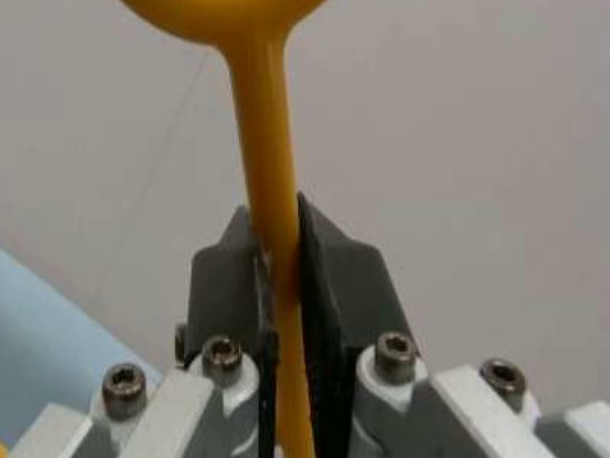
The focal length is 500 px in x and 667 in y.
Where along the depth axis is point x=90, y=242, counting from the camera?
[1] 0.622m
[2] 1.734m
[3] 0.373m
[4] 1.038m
1
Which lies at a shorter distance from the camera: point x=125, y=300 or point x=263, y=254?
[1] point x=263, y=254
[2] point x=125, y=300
1
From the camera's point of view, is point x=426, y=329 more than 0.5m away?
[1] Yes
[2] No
1
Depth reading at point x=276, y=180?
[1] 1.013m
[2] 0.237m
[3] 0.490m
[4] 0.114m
4
